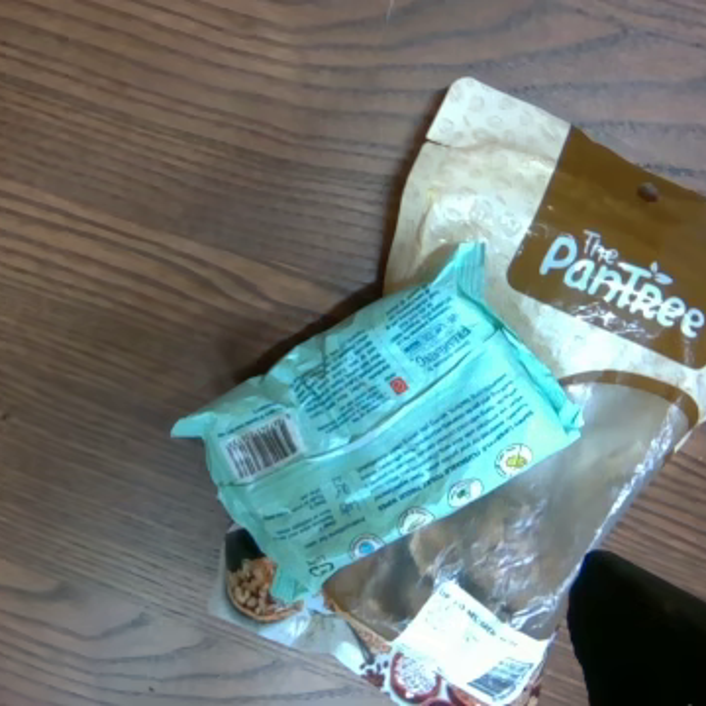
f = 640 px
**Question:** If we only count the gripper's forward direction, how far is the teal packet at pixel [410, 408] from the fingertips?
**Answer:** 11.4 cm more.

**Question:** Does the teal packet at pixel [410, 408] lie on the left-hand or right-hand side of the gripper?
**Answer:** Confirmed: right.

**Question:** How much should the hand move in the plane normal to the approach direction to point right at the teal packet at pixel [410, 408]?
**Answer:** The gripper should go 5.1 cm to the right and 3.8 cm down.

